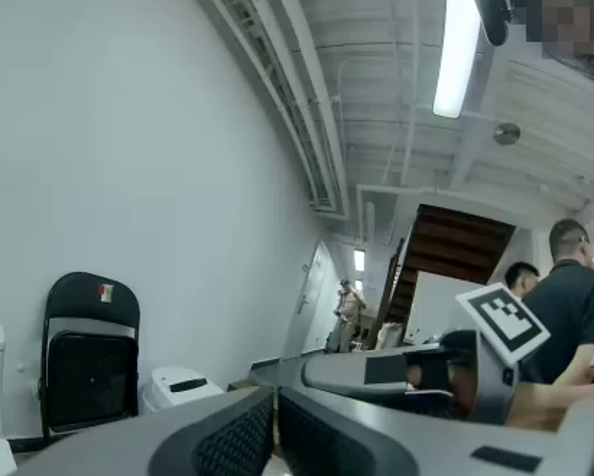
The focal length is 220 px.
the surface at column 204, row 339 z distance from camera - 1.42 meters.
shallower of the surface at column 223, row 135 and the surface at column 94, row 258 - The surface at column 94, row 258.
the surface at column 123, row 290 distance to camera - 0.83 meters.
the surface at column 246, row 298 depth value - 1.91 meters.
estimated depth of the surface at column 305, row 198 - 2.89 meters.
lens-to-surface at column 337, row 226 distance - 3.86 meters.
